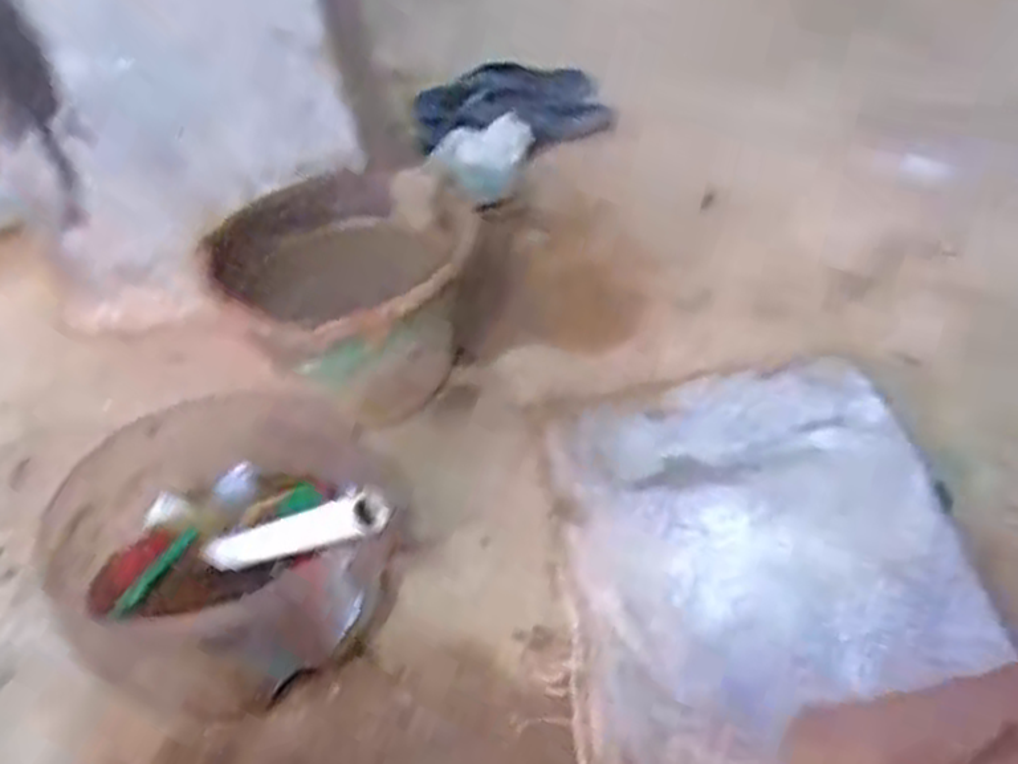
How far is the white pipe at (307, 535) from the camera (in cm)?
73.9
